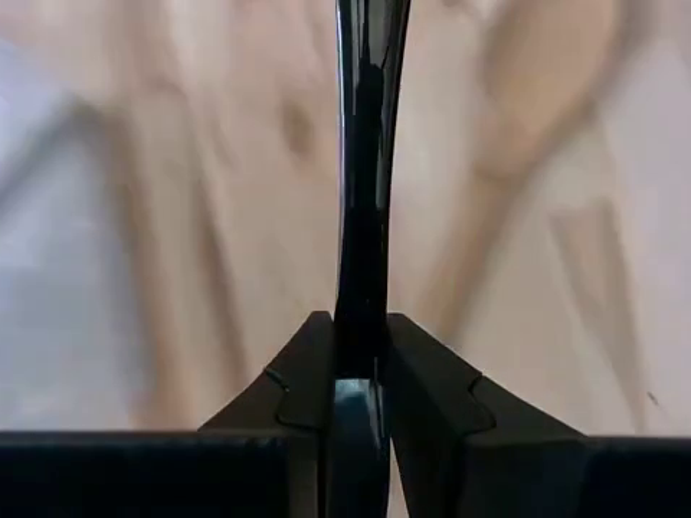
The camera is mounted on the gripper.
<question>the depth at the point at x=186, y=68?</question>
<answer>30.6 cm.</answer>
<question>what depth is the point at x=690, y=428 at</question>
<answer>23.1 cm.</answer>
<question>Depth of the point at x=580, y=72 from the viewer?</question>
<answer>25.0 cm.</answer>
